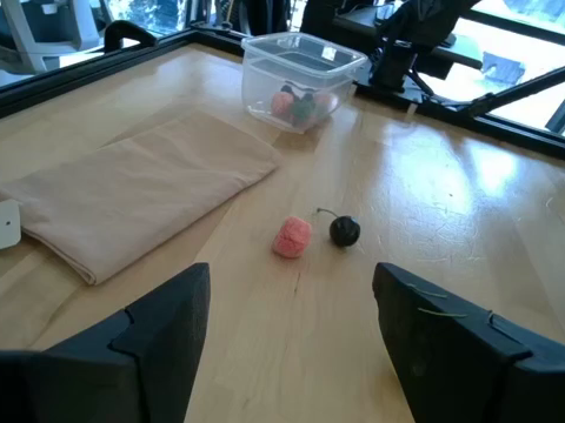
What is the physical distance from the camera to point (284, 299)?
260 mm

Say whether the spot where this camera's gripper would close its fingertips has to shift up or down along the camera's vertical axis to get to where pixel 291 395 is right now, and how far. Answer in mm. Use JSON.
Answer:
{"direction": "down", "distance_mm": 78}

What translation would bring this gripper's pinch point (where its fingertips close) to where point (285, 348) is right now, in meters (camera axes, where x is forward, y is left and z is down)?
(0.117, -0.001, 0.062)

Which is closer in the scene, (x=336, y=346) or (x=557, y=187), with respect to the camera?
(x=336, y=346)

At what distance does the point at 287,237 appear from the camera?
291mm

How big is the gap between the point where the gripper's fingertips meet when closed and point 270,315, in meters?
0.143

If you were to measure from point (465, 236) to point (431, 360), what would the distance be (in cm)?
35.2

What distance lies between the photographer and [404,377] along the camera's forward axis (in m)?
0.086

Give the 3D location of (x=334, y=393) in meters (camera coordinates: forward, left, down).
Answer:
(0.212, -0.029, 0.101)

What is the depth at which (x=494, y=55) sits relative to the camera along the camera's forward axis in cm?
302.2

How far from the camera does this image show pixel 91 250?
0.739 ft

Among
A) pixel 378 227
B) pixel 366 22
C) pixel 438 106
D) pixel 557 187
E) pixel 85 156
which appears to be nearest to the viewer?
pixel 85 156

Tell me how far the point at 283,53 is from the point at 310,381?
453mm

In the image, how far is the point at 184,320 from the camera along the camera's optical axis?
0.270ft

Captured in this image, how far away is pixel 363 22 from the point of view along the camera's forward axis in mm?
927

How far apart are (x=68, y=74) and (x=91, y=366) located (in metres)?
0.479

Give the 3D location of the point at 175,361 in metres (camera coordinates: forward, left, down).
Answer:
(0.078, 0.022, 0.032)

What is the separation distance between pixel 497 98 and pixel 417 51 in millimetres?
150

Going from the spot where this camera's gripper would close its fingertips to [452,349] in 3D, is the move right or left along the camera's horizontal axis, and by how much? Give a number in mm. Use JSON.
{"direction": "right", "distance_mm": 29}

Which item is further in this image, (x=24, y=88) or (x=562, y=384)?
(x=24, y=88)

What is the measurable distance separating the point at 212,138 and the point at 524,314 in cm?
31.8

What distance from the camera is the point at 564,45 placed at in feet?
9.260

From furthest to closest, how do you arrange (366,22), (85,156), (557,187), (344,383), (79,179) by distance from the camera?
(366,22), (557,187), (85,156), (79,179), (344,383)

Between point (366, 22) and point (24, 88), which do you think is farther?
point (366, 22)

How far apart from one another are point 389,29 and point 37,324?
65.6 cm

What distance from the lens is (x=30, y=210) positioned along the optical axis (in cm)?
23.3

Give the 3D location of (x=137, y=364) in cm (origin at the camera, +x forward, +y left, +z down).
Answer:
(5.9, 2.3, 2.5)
